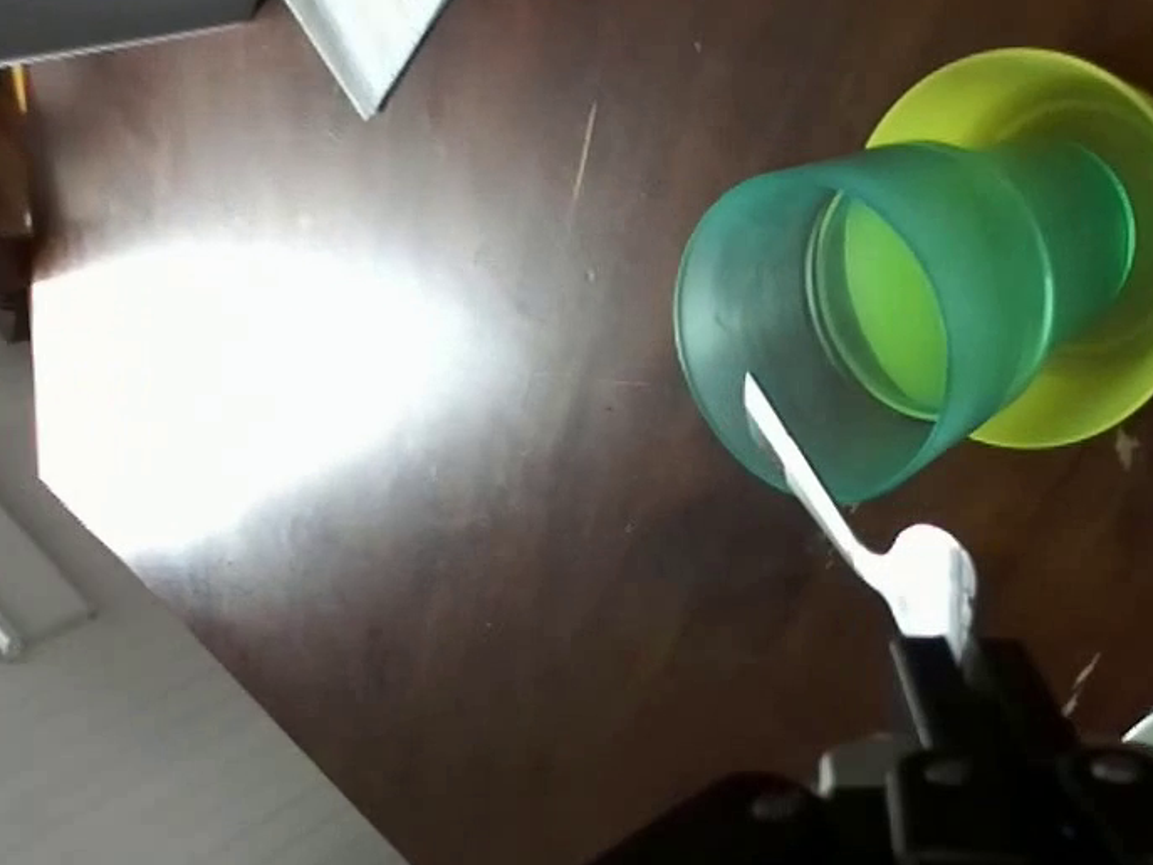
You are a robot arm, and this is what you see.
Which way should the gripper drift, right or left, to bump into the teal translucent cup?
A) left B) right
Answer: B) right
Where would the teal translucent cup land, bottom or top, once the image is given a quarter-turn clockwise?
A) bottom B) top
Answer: A) bottom
